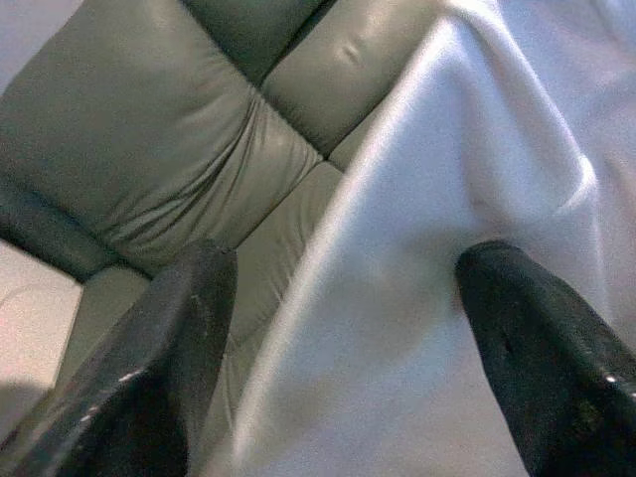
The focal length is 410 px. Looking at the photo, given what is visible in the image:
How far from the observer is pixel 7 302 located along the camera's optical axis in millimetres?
737

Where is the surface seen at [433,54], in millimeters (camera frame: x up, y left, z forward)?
(37, -22, 80)

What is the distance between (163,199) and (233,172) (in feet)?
0.520

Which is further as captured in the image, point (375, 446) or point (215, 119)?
point (215, 119)

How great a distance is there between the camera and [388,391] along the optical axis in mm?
104

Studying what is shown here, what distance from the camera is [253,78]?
92.8cm

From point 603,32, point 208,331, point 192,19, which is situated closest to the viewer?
point 208,331

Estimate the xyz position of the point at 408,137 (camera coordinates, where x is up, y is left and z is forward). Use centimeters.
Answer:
(2.1, -1.8, 8.3)

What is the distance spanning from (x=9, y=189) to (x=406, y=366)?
3.493ft

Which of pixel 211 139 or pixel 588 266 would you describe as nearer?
pixel 588 266

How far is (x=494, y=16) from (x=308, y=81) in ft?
2.877

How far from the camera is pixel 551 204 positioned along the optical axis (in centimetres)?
9.6

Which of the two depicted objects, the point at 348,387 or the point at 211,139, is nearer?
the point at 348,387

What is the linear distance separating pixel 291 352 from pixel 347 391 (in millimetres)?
21

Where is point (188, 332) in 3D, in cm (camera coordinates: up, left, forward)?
(-1.6, 2.2, 6.6)

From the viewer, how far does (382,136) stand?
0.266 ft

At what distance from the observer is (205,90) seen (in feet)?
2.815

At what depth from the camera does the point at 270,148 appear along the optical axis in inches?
35.67

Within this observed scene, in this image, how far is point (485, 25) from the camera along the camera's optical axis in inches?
3.16

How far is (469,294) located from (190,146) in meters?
0.849

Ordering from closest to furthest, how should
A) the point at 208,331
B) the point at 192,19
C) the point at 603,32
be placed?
1. the point at 208,331
2. the point at 603,32
3. the point at 192,19

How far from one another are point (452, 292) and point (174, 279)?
65 mm

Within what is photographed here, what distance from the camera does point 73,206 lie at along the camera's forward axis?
870 mm
